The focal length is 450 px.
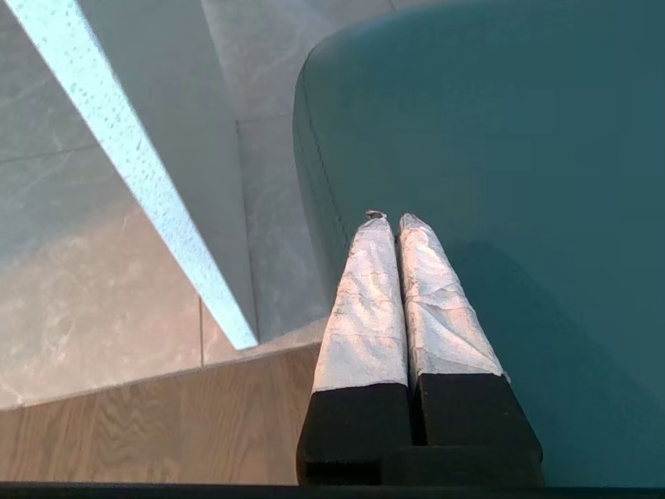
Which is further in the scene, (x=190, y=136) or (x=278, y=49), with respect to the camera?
(x=278, y=49)

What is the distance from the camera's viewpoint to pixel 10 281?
92.0cm

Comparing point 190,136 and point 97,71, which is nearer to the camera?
point 97,71

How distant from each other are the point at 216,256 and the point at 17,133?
91.8 centimetres

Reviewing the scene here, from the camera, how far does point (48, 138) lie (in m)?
1.168

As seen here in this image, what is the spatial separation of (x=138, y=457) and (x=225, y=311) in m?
0.275

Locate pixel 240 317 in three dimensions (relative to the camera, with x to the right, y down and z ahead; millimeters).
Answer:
(-144, 108, 717)

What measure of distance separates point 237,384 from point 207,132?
42.4 cm

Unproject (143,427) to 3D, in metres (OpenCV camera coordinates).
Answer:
(-0.308, 0.293, 0.745)

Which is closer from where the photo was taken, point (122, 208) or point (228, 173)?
point (228, 173)

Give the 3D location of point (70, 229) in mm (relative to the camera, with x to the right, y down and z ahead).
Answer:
(-562, -44, 992)

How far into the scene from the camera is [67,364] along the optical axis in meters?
0.811

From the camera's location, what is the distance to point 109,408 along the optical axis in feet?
2.510

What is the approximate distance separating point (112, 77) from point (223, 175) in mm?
442

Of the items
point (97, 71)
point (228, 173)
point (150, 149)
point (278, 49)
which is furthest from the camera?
point (278, 49)

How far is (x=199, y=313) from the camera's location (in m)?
0.859

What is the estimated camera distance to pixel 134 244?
3.148 feet

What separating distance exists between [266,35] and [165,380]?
1.068m

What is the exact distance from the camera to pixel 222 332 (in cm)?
83.5

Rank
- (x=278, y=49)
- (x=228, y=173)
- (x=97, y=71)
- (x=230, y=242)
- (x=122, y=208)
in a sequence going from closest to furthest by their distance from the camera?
(x=97, y=71) < (x=230, y=242) < (x=228, y=173) < (x=122, y=208) < (x=278, y=49)

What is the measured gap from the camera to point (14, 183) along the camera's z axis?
1079 mm

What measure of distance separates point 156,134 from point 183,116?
144 mm

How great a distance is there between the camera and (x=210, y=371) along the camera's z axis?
0.795 metres
